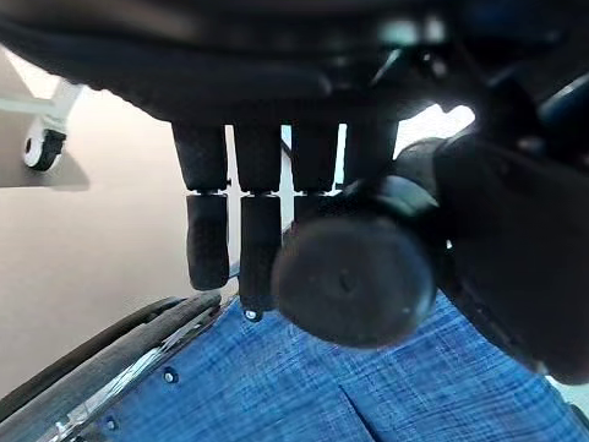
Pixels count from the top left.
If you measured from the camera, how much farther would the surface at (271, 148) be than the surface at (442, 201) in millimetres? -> 43 mm
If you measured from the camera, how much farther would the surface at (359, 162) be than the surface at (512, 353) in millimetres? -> 35 mm
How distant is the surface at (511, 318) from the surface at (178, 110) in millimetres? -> 76 mm
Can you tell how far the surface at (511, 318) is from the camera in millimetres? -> 66 mm
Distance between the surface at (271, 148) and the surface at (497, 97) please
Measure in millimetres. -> 70 mm
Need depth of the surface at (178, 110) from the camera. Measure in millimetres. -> 78 mm
